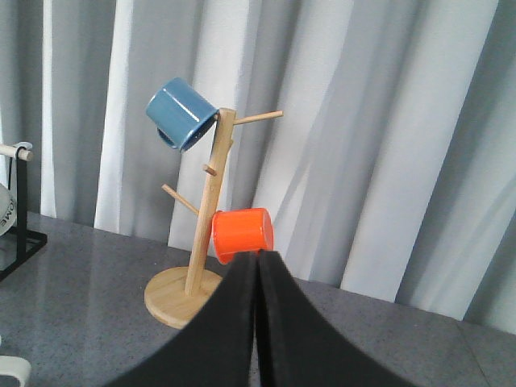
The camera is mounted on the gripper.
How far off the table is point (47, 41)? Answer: 30.0 centimetres.
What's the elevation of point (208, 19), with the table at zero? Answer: 38.1 centimetres.
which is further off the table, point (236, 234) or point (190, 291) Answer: Point (236, 234).
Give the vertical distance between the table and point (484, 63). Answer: 40.7 centimetres.
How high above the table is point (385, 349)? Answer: 0.0 centimetres.
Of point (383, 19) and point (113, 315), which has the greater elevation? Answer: Point (383, 19).
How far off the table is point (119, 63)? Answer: 29.4 centimetres.
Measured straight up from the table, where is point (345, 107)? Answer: 30.5 centimetres.
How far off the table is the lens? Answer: 39.0 centimetres.
